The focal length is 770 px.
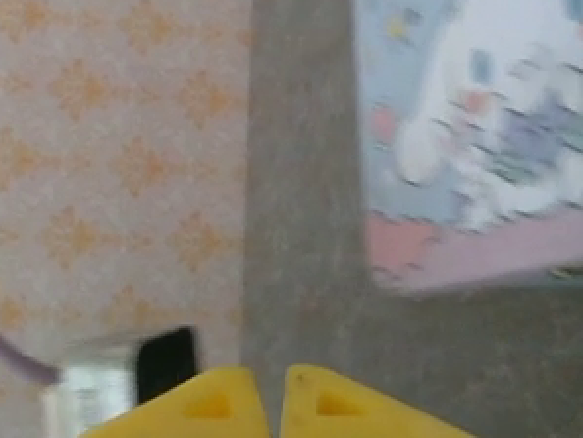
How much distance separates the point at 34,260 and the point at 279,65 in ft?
0.996

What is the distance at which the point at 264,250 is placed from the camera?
64.0 cm

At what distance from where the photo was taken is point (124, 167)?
0.749m

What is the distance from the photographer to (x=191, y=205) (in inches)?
30.23

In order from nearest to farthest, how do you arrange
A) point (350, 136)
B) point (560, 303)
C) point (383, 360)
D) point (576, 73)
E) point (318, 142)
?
point (576, 73) → point (560, 303) → point (383, 360) → point (350, 136) → point (318, 142)

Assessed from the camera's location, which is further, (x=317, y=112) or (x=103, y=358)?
(x=317, y=112)

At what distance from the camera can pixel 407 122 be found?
0.208m

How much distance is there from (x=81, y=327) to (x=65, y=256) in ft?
0.222

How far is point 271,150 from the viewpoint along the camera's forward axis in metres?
0.623

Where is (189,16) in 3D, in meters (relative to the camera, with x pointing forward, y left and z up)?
(0.768, 0.105, 0.208)

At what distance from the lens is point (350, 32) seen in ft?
1.509

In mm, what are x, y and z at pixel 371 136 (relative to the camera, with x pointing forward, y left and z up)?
(232, -24, 25)

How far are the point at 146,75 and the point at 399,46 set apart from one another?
57.8cm

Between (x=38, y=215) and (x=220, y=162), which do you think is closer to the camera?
(x=38, y=215)

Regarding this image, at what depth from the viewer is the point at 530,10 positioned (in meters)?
0.153

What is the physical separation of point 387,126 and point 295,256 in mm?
339

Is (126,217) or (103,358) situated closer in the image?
(103,358)

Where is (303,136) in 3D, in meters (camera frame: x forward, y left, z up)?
(0.548, -0.008, 0.060)

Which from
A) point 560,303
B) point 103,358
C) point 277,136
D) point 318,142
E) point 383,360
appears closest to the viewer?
point 103,358

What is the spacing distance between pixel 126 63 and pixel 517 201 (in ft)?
2.118

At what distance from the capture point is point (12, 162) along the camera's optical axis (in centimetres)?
71.9

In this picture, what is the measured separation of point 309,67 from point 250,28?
275mm

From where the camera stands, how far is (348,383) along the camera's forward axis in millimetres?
88
